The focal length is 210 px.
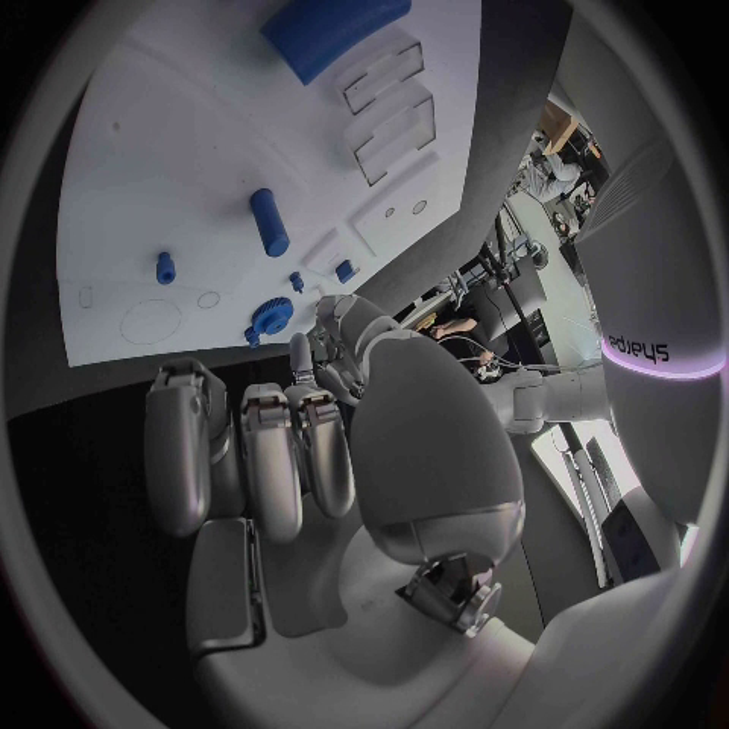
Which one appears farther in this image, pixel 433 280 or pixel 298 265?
pixel 433 280

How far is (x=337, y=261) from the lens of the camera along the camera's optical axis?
0.26 meters

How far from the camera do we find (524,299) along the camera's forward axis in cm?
130.2

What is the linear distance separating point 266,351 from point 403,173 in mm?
347

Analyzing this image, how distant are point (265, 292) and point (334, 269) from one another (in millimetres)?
97

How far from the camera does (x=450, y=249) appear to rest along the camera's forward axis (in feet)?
1.59

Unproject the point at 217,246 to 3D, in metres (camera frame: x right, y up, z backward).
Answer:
(-0.108, 0.071, -0.123)

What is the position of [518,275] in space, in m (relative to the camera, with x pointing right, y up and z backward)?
(1.329, 0.585, -1.336)

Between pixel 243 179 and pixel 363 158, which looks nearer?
pixel 243 179

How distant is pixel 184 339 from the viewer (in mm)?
190

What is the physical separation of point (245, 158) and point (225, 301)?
142 millimetres

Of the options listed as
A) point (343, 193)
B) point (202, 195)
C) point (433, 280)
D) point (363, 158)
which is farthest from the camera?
point (433, 280)

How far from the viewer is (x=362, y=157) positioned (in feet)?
0.39

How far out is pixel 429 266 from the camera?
1.703 ft

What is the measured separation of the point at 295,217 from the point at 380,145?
8.9cm

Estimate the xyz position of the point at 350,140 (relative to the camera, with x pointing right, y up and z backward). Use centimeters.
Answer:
(-0.7, 12.6, -11.0)

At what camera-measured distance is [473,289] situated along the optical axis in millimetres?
1549

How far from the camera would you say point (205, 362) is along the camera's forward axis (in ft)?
0.87

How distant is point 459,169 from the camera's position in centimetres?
20.1

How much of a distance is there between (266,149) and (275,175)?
17 millimetres

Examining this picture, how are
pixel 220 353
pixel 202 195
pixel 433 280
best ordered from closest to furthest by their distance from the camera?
pixel 202 195
pixel 220 353
pixel 433 280

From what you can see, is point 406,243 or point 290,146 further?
point 406,243

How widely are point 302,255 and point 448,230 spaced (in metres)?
0.33
